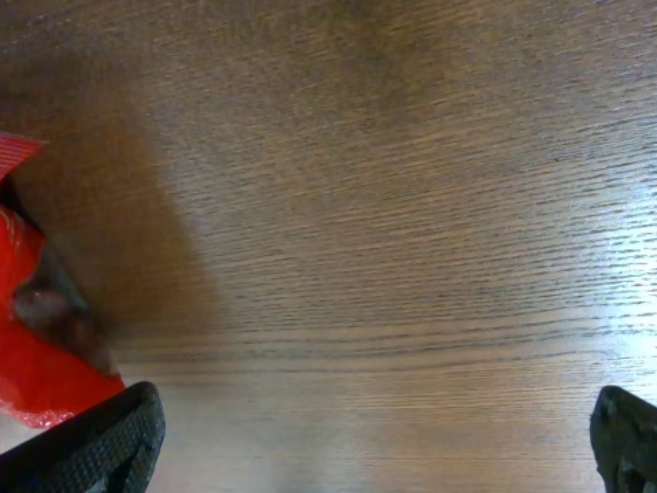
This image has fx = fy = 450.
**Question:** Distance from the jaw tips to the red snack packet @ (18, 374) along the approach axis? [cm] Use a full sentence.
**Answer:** In the pointing direction, the distance still to close between the jaws and the red snack packet @ (18, 374) is 7 centimeters.

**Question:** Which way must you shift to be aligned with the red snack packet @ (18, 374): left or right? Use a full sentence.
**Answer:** Horizontally, the red snack packet @ (18, 374) is offset from the gripper to the left.

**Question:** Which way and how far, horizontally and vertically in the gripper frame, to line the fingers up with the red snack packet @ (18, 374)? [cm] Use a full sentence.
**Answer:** In the tool frame, pointing the fingers straight at the red snack packet @ (18, 374) calls for a shift of 15 centimeters to the left and 6 centimeters down.

